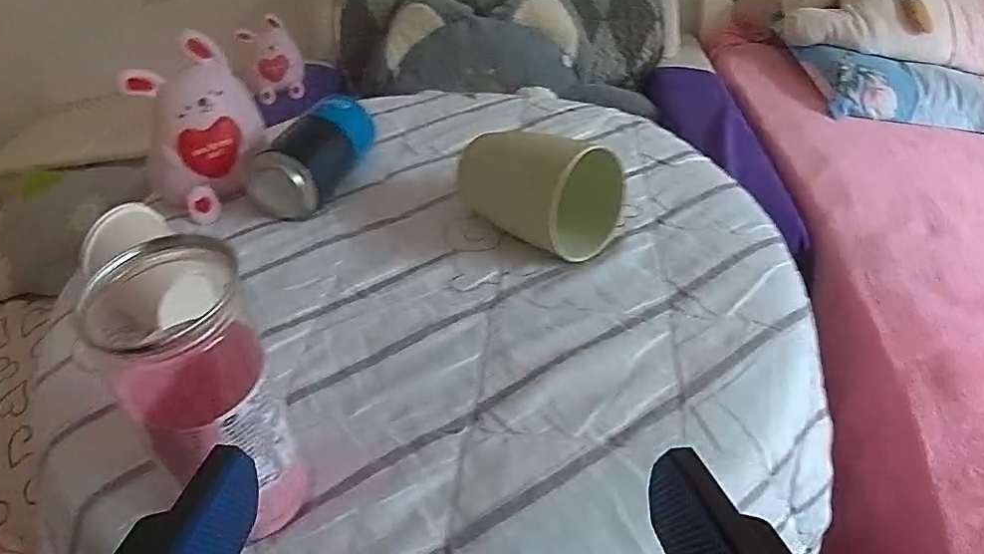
(1) Work out how far the green cup is from the camera's viewpoint. Measure in centimeters. Roughly is fine. Say it as you would aloud.
Solution: Thirty-seven centimetres.
(2) Work out how far the blue-capped metal bottle is from the camera's viewpoint. Measure in centimeters. Roughly is fine. Say it as you would aloud.
Solution: Forty-six centimetres.
(3) Work out how far the pink plush rabbit is from the camera's viewpoint. Measure in centimeters. Roughly is fine. Say it as you would aloud.
Solution: Forty-seven centimetres.
(4) Work out how far the grey pillow is from the camera's viewpoint. Measure in centimeters. Roughly is fine. Say it as you would aloud.
Solution: One hundred three centimetres.
(5) open gripper how much for the green cup (centimeters)? Roughly is fine. Say it as you would aloud.
Solution: Eight centimetres.
(6) Estimate the physical length of the green cup from the picture. Measure in centimeters. Roughly is fine. Say it as you would aloud.
Solution: Twelve centimetres.
